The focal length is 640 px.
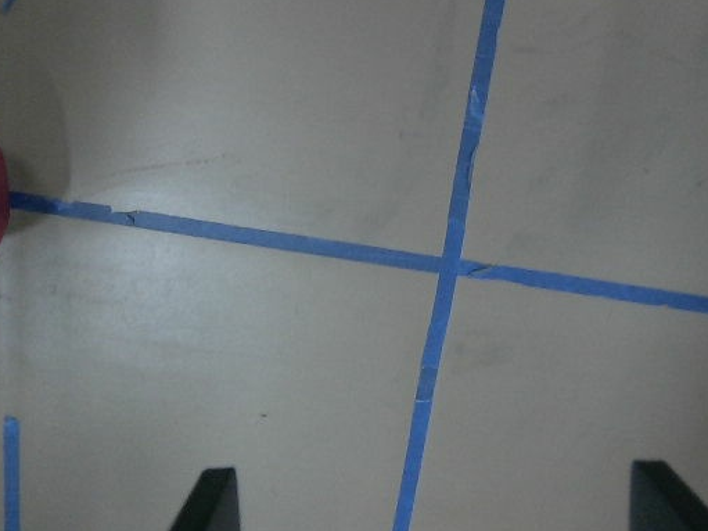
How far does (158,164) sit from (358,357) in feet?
0.504

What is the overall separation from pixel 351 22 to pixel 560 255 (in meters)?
0.166

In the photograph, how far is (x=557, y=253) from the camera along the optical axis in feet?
1.140

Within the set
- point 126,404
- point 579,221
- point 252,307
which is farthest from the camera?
point 126,404

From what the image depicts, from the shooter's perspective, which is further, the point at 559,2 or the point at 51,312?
the point at 51,312

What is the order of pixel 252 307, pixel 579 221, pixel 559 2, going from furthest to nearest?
pixel 252 307 → pixel 579 221 → pixel 559 2

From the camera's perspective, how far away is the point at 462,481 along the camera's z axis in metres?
0.391

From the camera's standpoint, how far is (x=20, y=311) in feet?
1.254

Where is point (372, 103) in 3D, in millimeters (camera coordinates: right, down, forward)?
(9, -84, 333)

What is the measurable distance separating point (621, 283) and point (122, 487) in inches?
12.72

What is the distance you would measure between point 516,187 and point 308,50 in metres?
0.130

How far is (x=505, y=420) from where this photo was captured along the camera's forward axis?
37.8 centimetres

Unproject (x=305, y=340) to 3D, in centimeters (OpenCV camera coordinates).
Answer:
(-2.8, 4.3, 37.3)

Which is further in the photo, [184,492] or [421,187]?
[184,492]

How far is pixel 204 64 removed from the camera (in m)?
0.335

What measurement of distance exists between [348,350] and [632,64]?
0.215 m

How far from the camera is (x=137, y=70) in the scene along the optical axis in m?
0.338

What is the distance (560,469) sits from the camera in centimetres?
38.4

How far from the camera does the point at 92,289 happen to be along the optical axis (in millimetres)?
375

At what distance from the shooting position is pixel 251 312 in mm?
371

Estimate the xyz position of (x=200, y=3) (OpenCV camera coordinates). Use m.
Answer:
(-0.078, -0.133, 0.326)

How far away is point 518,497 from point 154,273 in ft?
0.830

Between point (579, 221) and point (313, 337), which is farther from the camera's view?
point (313, 337)
